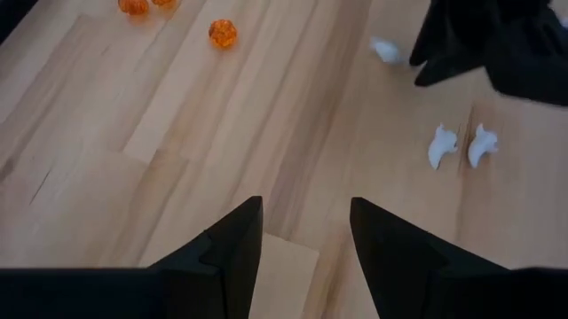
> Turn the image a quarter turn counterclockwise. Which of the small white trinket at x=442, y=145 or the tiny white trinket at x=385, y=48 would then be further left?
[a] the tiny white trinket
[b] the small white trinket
a
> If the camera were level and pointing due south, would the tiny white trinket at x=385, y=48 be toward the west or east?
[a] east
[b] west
b
